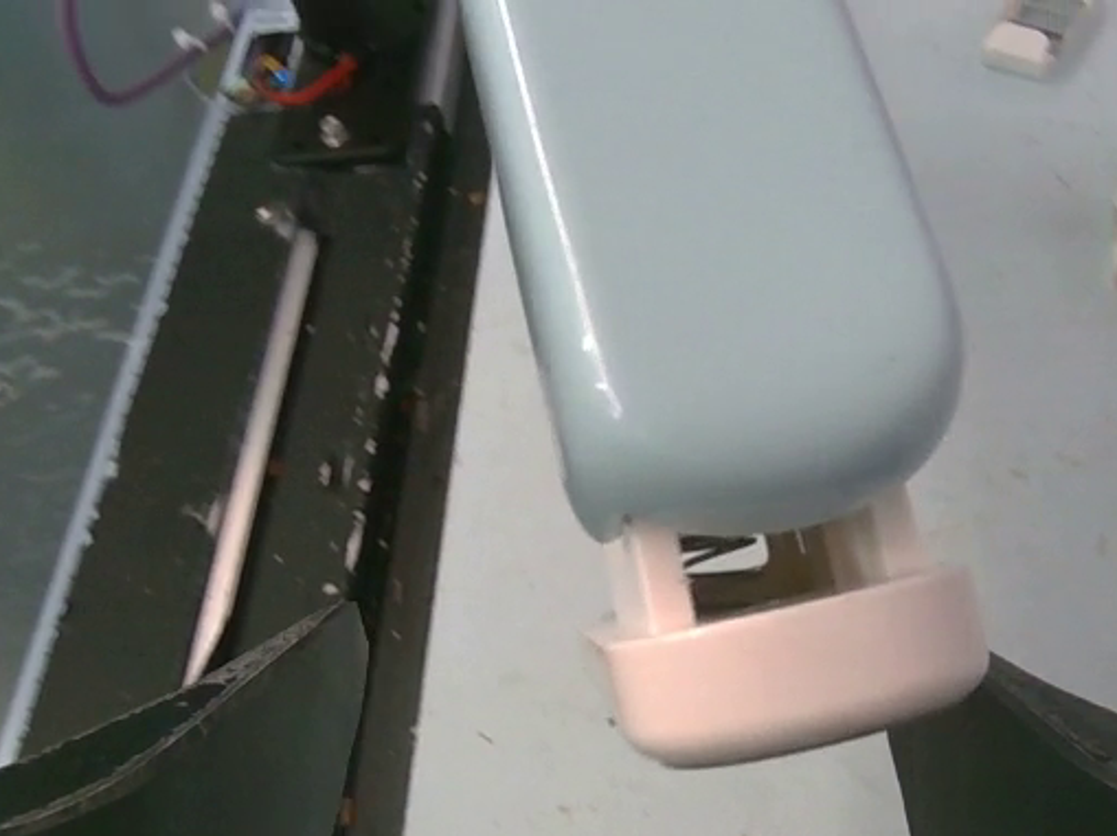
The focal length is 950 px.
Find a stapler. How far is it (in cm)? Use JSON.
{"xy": [740, 308], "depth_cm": 6.5}
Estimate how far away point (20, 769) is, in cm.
8.4
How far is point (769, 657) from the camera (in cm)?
6.8
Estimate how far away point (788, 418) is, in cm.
6.3
